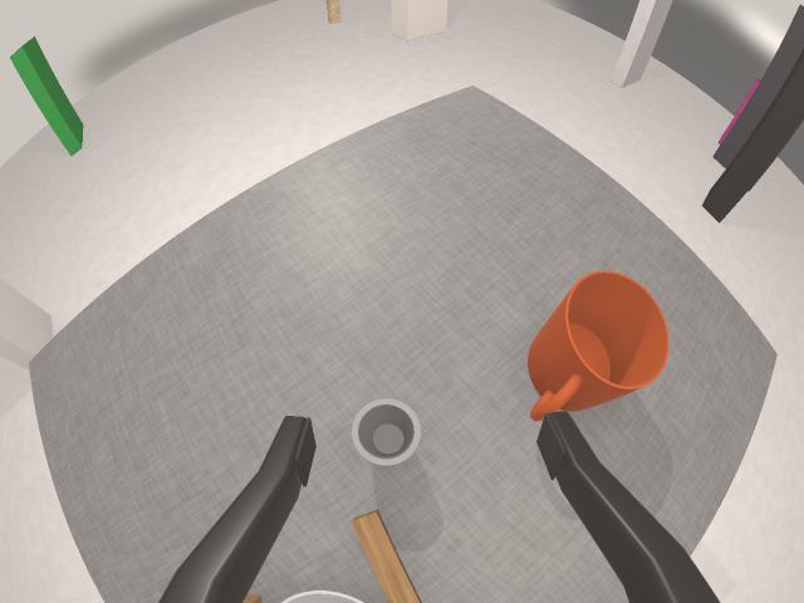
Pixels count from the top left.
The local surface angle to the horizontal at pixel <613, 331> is 87 deg.
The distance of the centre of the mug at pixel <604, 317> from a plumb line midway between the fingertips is 17.6 cm.
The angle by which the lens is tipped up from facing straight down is 27 deg.
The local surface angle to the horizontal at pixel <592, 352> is 0 deg.
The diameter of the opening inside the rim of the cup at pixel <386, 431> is 3.9 cm.
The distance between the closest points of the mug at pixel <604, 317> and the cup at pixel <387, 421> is 8.8 cm.
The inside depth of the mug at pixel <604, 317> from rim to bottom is 9.1 cm.
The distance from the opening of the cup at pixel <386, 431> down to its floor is 5.5 cm.
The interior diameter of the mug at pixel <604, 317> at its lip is 9.5 cm.
